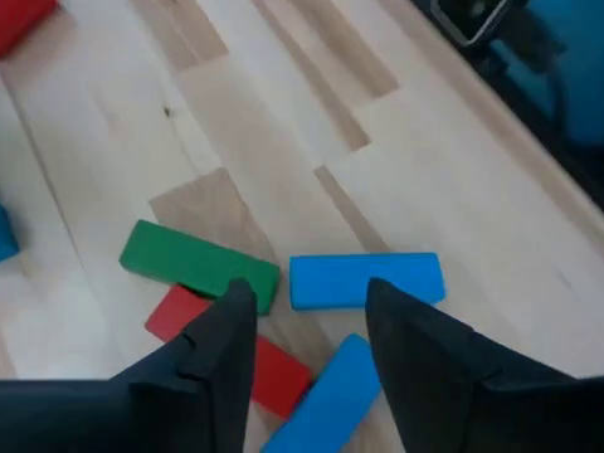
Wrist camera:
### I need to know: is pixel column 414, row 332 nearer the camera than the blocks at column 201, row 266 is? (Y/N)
Y

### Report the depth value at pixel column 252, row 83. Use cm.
25.4 cm

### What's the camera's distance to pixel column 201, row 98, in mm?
245 mm

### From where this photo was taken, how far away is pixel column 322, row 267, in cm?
20.0 cm

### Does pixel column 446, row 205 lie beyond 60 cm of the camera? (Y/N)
N

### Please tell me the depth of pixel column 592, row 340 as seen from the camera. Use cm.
22.3 cm

